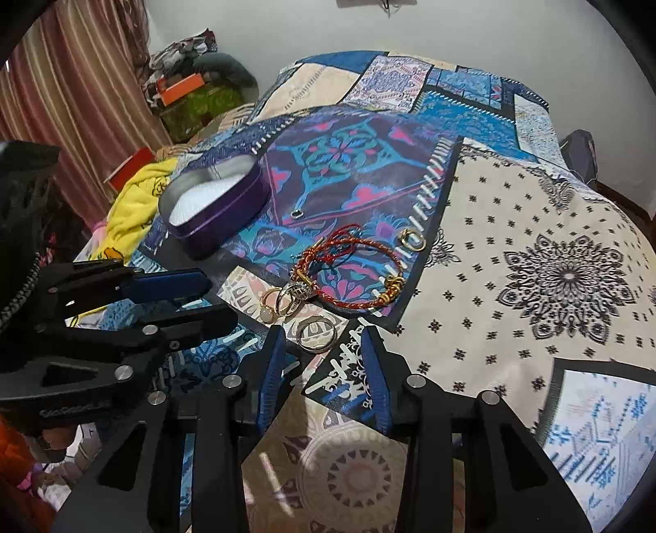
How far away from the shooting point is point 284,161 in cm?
24.3

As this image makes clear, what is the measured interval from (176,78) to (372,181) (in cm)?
167.3

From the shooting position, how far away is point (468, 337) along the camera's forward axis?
0.123 meters

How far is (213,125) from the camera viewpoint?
38.84 inches

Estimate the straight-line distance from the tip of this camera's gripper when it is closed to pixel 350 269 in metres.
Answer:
0.053

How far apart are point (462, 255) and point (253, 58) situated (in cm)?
181.6

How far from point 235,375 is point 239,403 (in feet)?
0.040

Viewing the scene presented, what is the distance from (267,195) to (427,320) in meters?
0.166

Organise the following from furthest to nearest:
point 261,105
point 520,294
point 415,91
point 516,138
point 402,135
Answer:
point 261,105 → point 415,91 → point 516,138 → point 402,135 → point 520,294

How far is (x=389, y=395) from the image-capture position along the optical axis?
72mm

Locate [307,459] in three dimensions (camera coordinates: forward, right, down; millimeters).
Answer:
(93, -6, 87)

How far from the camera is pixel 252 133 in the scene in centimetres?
29.5

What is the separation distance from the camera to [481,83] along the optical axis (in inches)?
15.68

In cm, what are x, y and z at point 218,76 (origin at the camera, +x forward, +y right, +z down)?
(117.2, -65.3, -125.4)

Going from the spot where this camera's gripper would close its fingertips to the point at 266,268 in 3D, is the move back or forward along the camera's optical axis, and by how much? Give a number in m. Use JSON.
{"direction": "forward", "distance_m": 0.041}

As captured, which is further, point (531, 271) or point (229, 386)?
point (531, 271)

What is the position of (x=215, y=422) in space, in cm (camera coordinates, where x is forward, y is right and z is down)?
(5.8, -3.0, 4.3)

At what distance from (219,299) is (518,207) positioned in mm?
241

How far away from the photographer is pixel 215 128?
958mm

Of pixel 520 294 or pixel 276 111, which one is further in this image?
pixel 276 111

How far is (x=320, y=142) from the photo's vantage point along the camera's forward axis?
240mm

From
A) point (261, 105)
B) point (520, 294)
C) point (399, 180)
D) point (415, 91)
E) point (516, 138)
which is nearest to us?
point (520, 294)

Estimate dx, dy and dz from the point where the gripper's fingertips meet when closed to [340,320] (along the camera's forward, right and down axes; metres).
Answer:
(0.010, 0.010, -0.009)

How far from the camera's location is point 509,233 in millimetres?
153

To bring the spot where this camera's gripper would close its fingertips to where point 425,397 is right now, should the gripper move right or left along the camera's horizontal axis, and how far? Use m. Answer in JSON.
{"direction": "right", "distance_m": 0.032}

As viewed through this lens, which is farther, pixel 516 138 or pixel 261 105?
pixel 261 105

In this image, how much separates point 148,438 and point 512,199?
0.854 ft
